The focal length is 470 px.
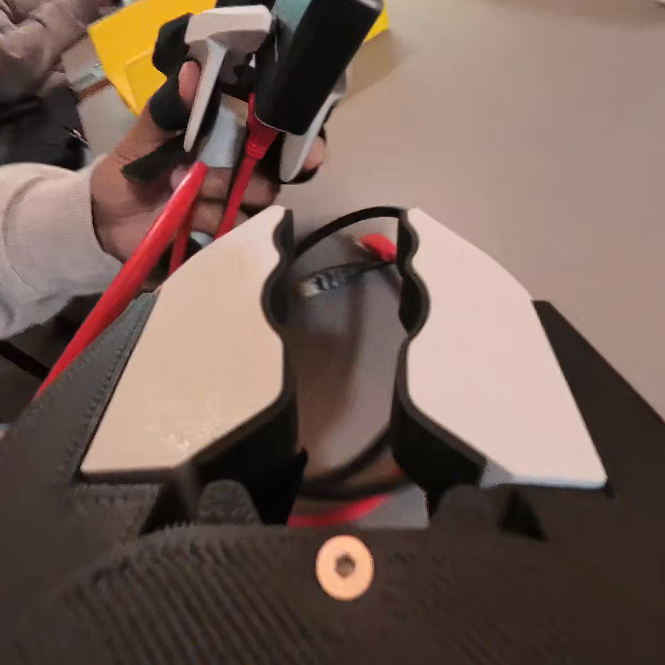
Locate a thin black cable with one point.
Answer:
(346, 218)

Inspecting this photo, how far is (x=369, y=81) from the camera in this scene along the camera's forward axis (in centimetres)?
42.2

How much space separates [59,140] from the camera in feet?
3.173

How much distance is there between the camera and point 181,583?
0.182ft

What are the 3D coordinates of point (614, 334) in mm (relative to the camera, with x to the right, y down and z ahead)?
(130, -1, 216)

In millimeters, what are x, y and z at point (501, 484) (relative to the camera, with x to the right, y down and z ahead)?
(23, 19, 68)

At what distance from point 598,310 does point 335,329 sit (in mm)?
135

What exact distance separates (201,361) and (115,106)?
2.192 ft

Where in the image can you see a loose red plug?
(378, 244)

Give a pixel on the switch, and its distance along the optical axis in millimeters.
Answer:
[321,37], 141 millimeters

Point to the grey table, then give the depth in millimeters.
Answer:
(638,195), 249 millimeters

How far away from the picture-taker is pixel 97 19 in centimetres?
91.1

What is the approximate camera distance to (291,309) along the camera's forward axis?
294mm

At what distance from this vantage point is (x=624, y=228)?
0.242 metres

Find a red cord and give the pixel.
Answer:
[254, 153]

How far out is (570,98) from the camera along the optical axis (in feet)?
1.021

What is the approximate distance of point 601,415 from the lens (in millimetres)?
75

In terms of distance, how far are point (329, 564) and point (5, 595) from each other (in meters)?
0.035
